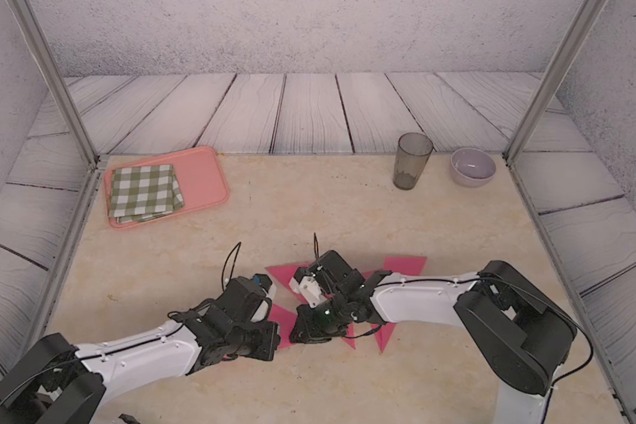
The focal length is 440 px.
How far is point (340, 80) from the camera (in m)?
1.103
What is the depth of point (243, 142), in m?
1.242
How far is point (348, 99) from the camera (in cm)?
114.4
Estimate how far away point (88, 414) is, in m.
0.440
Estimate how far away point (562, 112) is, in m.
1.070
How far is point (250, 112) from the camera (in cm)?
116.7
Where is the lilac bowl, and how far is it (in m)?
(470, 166), 1.165 m
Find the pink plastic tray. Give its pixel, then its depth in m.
(202, 172), 1.206 m
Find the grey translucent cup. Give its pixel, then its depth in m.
(413, 153), 1.070 m
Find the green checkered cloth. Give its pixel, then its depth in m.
(137, 194), 1.139 m
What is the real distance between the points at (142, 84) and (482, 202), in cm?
90.9
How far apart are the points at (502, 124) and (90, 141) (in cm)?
112.9
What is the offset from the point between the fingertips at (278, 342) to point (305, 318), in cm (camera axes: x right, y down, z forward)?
5.0, -6.3, -5.3
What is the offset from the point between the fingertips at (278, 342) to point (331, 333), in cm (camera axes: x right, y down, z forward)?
9.7, -3.6, -5.4
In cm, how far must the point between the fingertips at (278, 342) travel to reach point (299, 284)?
11.8
